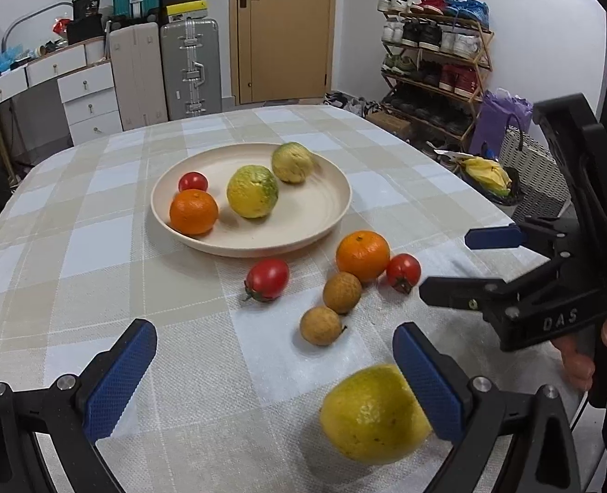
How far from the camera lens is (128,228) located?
0.948 feet

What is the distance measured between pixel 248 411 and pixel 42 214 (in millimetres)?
411

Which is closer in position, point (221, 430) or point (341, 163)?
point (221, 430)

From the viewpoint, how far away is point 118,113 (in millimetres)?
1562

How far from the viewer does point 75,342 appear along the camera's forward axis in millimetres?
173

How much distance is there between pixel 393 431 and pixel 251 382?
11.1cm

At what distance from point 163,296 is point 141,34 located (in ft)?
6.66

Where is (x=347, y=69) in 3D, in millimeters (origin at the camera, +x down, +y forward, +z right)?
(-1841, 2537, 510)

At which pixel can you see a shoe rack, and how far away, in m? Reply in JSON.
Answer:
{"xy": [434, 70], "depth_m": 1.519}

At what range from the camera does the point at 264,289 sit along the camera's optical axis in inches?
8.69

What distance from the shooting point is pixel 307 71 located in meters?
2.55

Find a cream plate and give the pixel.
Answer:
(318, 223)

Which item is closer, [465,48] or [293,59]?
[465,48]

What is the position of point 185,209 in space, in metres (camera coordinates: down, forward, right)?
(-0.036, 0.255, -0.113)

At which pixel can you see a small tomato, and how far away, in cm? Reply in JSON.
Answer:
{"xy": [193, 180], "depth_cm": 31.4}

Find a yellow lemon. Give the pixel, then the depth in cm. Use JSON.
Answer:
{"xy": [374, 414], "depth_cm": 10.6}

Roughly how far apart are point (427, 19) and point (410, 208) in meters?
1.89

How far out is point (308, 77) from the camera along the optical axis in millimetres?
2609

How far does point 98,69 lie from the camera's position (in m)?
1.26

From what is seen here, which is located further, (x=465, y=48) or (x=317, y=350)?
(x=465, y=48)

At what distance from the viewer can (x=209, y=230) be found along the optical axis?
29.0 cm
